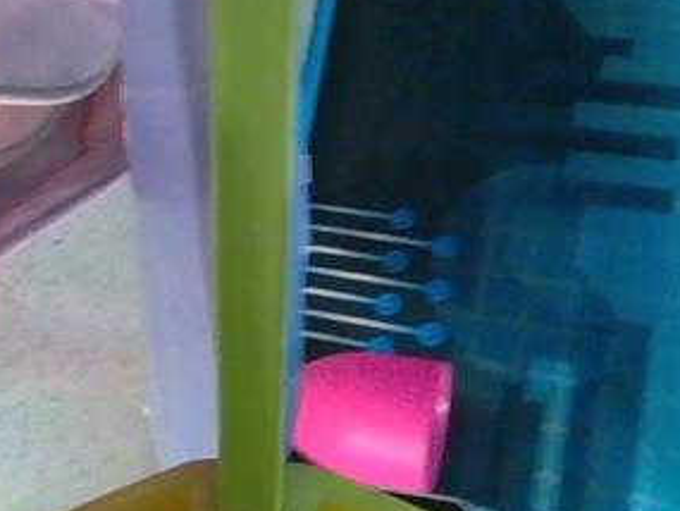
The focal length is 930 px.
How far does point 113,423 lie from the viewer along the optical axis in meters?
0.527

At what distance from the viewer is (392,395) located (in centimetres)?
57.1

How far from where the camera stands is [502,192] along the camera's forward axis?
79.3 cm

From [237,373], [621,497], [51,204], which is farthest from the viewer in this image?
[621,497]

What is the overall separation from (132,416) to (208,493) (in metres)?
0.485

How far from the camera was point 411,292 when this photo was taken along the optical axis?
796 mm

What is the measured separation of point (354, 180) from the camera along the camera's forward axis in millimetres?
822

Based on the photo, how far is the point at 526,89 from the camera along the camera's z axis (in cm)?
80.1

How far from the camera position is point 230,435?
0.207 ft

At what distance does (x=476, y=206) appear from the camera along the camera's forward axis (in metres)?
0.795

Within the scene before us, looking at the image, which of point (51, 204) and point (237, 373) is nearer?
point (237, 373)

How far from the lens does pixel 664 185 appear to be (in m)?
0.765

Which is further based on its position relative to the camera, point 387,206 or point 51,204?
point 387,206

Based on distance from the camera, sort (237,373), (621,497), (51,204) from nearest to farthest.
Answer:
(237,373)
(51,204)
(621,497)

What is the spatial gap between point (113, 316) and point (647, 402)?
0.435 metres

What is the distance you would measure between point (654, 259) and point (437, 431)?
0.275 m

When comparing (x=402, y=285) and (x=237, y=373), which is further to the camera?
(x=402, y=285)

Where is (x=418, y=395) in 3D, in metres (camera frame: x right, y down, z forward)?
(0.045, 0.082, 0.568)

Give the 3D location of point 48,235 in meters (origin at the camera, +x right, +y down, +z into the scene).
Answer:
(-0.137, -0.009, 0.426)

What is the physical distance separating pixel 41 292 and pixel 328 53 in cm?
48.2

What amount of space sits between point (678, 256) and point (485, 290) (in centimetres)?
15.0

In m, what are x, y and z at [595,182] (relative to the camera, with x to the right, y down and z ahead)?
(0.206, -0.060, 0.778)

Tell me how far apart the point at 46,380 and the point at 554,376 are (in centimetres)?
44.2
